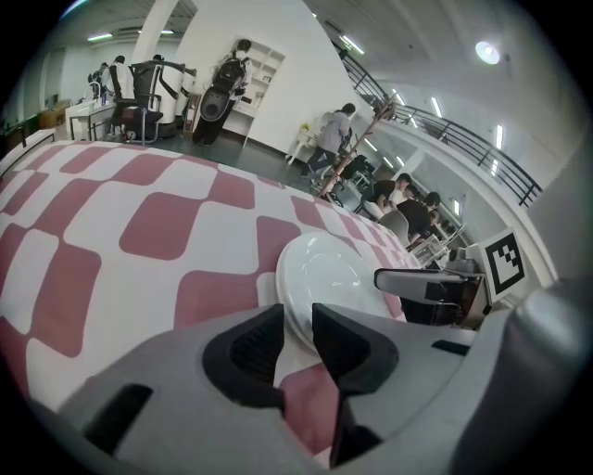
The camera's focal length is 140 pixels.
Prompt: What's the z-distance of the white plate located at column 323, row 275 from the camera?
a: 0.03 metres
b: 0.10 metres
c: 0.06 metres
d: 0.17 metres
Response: d

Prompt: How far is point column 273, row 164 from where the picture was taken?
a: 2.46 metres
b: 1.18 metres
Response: a

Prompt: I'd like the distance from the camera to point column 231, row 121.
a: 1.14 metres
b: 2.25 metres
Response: b

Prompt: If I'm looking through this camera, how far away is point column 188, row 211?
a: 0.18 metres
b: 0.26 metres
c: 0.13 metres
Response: c

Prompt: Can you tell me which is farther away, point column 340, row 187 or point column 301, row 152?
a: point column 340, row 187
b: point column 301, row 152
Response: a

